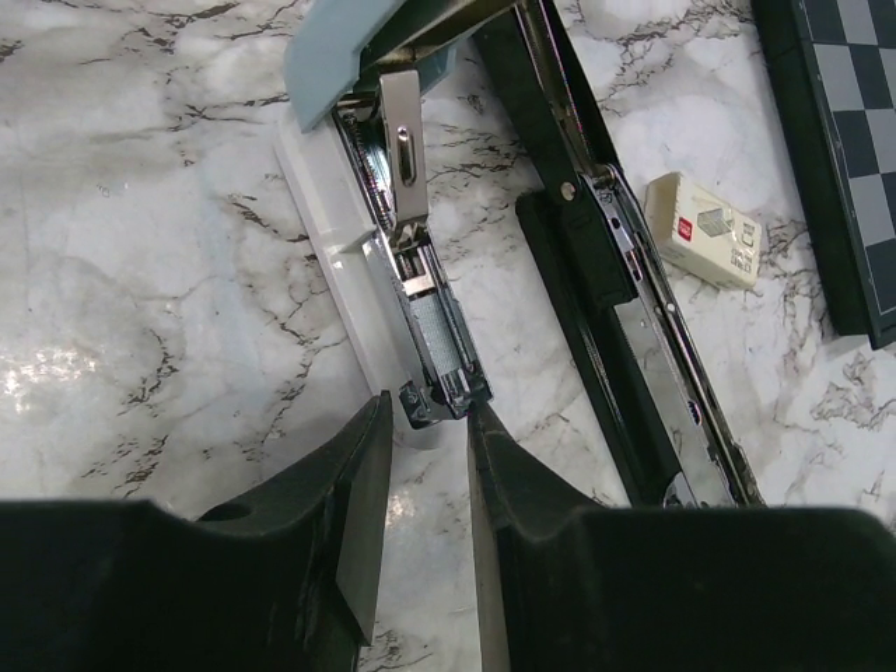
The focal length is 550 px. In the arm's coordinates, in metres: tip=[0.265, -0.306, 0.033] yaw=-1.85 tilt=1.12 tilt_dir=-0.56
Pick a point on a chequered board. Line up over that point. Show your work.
Chequered board: at (850, 31)
Spot straight below the gripper: (428, 411)
Gap right in the picture ≈ 0.249 m
Gap up in the picture ≈ 0.210 m
Picture right, in the arm's axes = (cos(yaw), sin(yaw)) = (cos(-1.85), sin(-1.85)) = (-0.276, -0.961)
Picture up, in the arm's axes = (-sin(yaw), cos(yaw)) = (0.961, -0.276)
Move = gap right × picture right + gap up × picture up = 0.249 × (-0.276, -0.961) + 0.210 × (0.961, -0.276) = (0.133, -0.297) m
Target = tip + move = (0.265, -0.306) + (0.133, -0.297) = (0.398, -0.603) m
Distance to move = √(0.133² + (-0.297)²) = 0.325 m
Lined up before moving (within 0.02 m)? 0.325 ≥ 0.02, so no
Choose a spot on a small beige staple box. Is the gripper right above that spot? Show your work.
Small beige staple box: at (702, 234)
Spot straight below the gripper: (428, 411)
Gap right in the picture ≈ 0.122 m
Gap up in the picture ≈ 0.074 m
Picture right, in the arm's axes = (cos(yaw), sin(yaw)) = (cos(-1.85), sin(-1.85)) = (-0.276, -0.961)
Picture up, in the arm's axes = (-sin(yaw), cos(yaw)) = (0.961, -0.276)
Move = gap right × picture right + gap up × picture up = 0.122 × (-0.276, -0.961) + 0.074 × (0.961, -0.276) = (0.037, -0.138) m
Target = tip + move = (0.265, -0.306) + (0.037, -0.138) = (0.302, -0.444) m
Distance to move = √(0.037² + (-0.138)²) = 0.143 m
Lined up (within 0.02 m)? 0.143 ≥ 0.02, so no
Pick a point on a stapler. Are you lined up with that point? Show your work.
Stapler: at (361, 59)
Spot straight below the gripper: (428, 411)
Gap right in the picture ≈ -0.035 m
Gap up in the picture ≈ 0.073 m
Picture right, in the arm's axes = (cos(yaw), sin(yaw)) = (cos(-1.85), sin(-1.85)) = (-0.276, -0.961)
Picture up, in the arm's axes = (-sin(yaw), cos(yaw)) = (0.961, -0.276)
Move = gap right × picture right + gap up × picture up = -0.035 × (-0.276, -0.961) + 0.073 × (0.961, -0.276) = (0.080, 0.013) m
Target = tip + move = (0.265, -0.306) + (0.080, 0.013) = (0.345, -0.293) m
Distance to move = √(0.080² + 0.013²) = 0.081 m
Lined up (within 0.02 m)? 0.081 ≥ 0.02, so no
